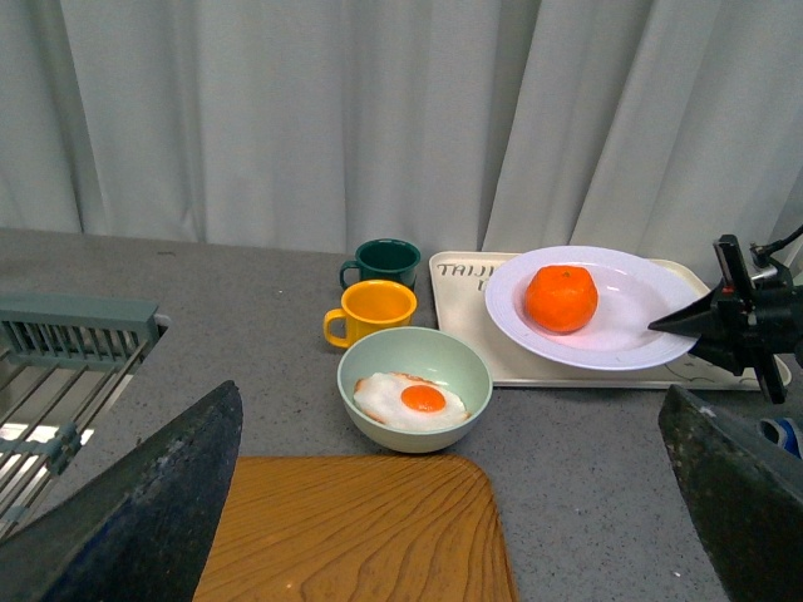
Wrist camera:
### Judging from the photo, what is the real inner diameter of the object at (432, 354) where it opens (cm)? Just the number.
12.7

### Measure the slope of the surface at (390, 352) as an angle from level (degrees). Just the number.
64

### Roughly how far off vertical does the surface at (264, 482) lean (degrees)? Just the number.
89

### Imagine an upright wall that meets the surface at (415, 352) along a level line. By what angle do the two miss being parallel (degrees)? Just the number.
28

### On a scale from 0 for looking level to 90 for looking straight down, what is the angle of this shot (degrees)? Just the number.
32

